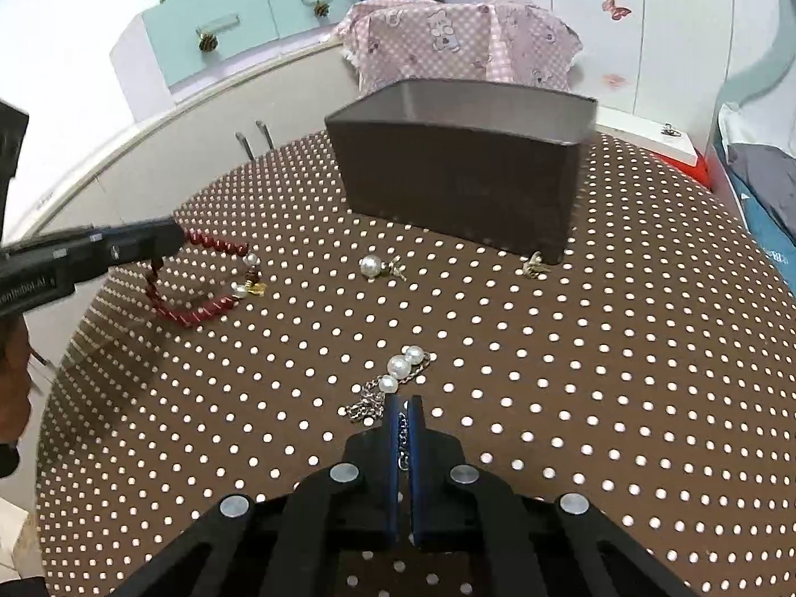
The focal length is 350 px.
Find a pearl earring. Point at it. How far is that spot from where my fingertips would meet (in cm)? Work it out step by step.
Where the fingertips would meet: at (402, 416), depth ≈ 12.9 cm
Pearl earring: at (373, 266), depth ≈ 18.1 cm
Forward = object depth - fingertip depth = 18.1 - 12.9 = 5.2 cm
Right of the fingertips ≈ -1.4 cm
Down from the fingertips ≈ -6.4 cm
Total distance = sqrt(forward^2 + right^2 + down^2) = sqrt(5.2^2 + (-1.4)^2 + (-6.4)^2) = 8.4 cm
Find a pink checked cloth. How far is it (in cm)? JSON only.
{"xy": [500, 40], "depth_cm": 64.9}
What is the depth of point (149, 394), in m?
0.155
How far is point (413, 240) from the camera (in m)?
0.201
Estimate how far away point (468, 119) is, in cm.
14.7
